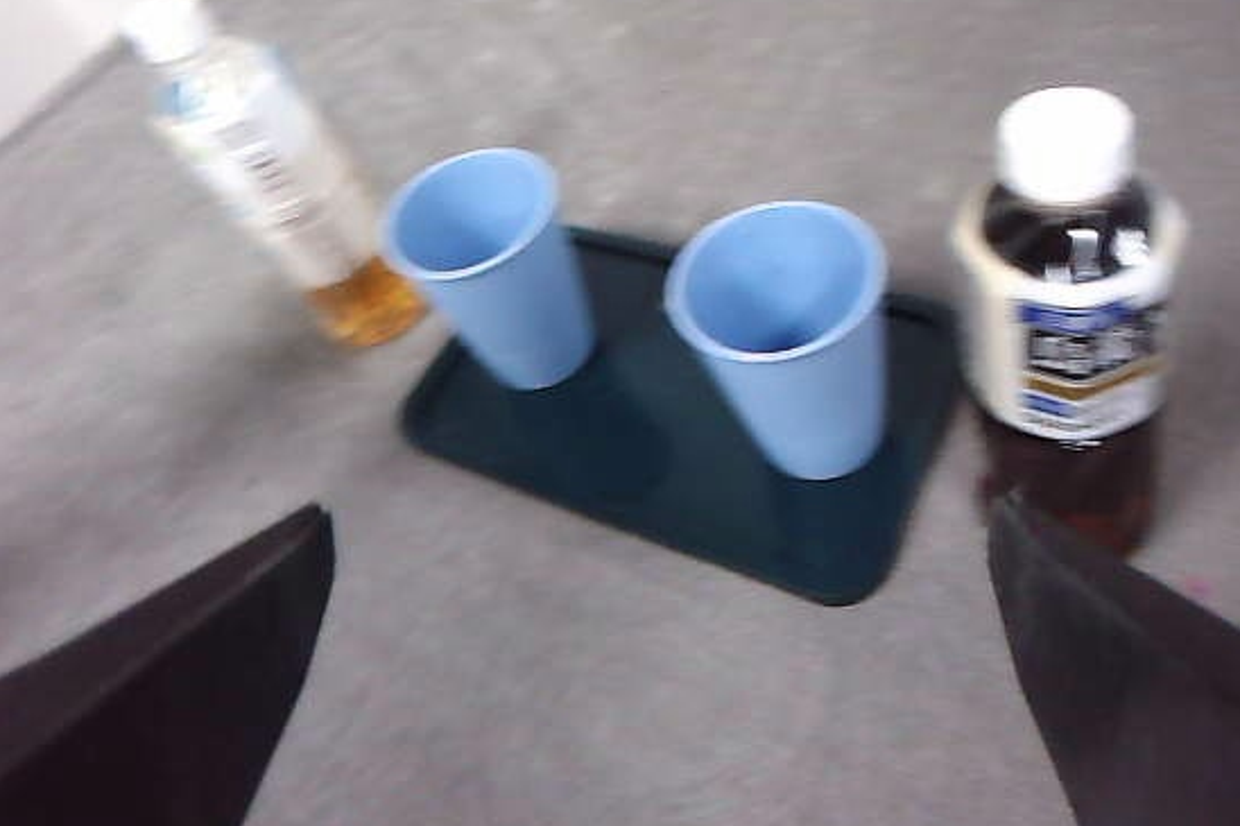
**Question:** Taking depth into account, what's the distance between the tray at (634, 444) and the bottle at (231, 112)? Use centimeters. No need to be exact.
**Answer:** 24

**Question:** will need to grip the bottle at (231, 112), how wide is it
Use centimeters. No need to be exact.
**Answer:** 6

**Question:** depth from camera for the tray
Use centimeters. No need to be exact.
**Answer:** 49

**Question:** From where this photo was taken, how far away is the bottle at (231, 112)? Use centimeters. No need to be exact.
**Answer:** 45

